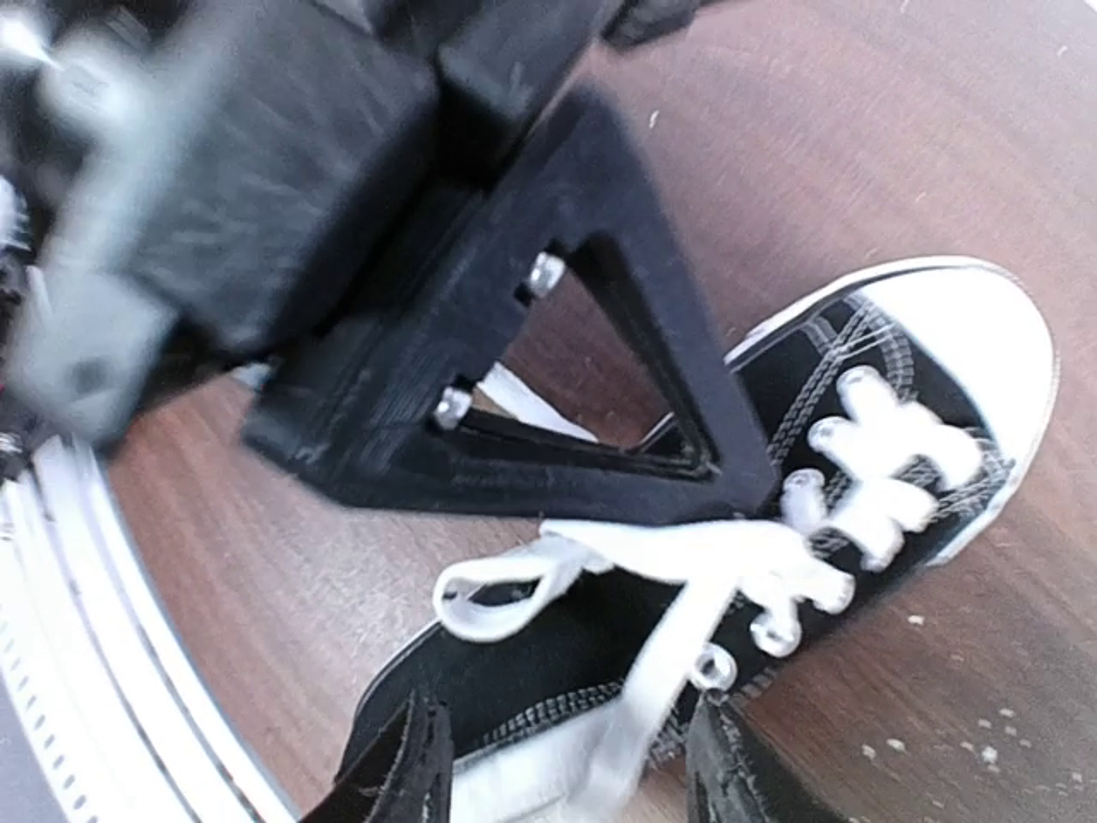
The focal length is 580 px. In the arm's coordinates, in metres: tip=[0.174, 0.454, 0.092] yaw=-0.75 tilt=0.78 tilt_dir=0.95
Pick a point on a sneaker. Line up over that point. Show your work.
Sneaker: at (900, 386)
Going straight down, the gripper lands at: (588, 691)
Gap right in the image ≈ 0.087 m
Gap up in the image ≈ 0.072 m
Image right, in the arm's axes = (cos(yaw), sin(yaw)) = (cos(-0.75), sin(-0.75)) = (0.732, -0.682)
Image up, in the arm's axes = (-sin(yaw), cos(yaw)) = (0.682, 0.732)
Move = gap right × image right + gap up × image up = 0.087 × (0.732, -0.682) + 0.072 × (0.682, 0.732) = (0.113, -0.007) m
New position = tip + move = (0.174, 0.454) + (0.113, -0.007) = (0.287, 0.447) m
Length of the move = √(0.113² + (-0.007)²) = 0.113 m
Already lined up (within 0.02 m)? 0.113 ≥ 0.02, so no
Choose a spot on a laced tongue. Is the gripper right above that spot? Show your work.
Laced tongue: at (763, 561)
Going straight down, the gripper lands at: (588, 691)
Gap right in the image ≈ 0.038 m
Gap up in the image ≈ 0.028 m
Image right, in the arm's axes = (cos(yaw), sin(yaw)) = (cos(-0.75), sin(-0.75)) = (0.732, -0.682)
Image up, in the arm's axes = (-sin(yaw), cos(yaw)) = (0.682, 0.732)
Move = gap right × image right + gap up × image up = 0.038 × (0.732, -0.682) + 0.028 × (0.682, 0.732) = (0.047, -0.005) m
New position = tip + move = (0.174, 0.454) + (0.047, -0.005) = (0.221, 0.449) m
Length of the move = √(0.047² + (-0.005)²) = 0.047 m
Lined up (within 0.02 m)? 0.047 ≥ 0.02, so no
